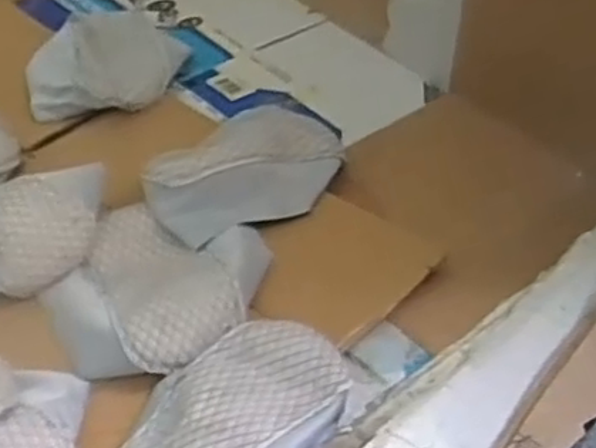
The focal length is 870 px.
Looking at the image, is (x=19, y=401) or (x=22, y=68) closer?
(x=19, y=401)

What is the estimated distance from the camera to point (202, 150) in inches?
45.55

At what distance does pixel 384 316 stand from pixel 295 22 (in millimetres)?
681

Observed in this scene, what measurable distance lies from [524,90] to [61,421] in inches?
30.34

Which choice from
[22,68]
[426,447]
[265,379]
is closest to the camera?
[426,447]

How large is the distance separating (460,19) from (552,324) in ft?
1.872

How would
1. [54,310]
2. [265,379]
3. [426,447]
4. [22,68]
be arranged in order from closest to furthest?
1. [426,447]
2. [265,379]
3. [54,310]
4. [22,68]

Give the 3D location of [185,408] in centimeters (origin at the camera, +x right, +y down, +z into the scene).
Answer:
(-11.3, 18.8, 87.8)

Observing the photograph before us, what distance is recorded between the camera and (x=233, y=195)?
1140mm

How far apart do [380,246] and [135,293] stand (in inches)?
12.18

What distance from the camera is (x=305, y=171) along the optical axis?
1.147 metres

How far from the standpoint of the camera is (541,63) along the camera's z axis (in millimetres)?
1207

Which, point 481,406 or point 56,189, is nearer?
point 481,406

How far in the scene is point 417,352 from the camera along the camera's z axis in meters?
1.015

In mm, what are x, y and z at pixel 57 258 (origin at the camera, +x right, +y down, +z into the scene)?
(-287, 44, 1078)

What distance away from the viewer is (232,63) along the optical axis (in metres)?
1.480

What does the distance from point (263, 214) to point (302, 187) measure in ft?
0.200

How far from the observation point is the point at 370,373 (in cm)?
99.3

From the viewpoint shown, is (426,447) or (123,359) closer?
(426,447)

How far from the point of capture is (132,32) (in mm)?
1458

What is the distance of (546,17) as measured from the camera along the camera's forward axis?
3.879 ft

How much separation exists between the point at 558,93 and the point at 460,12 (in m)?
0.219

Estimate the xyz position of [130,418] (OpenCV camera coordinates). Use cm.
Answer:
(-17.9, 20.9, 93.0)
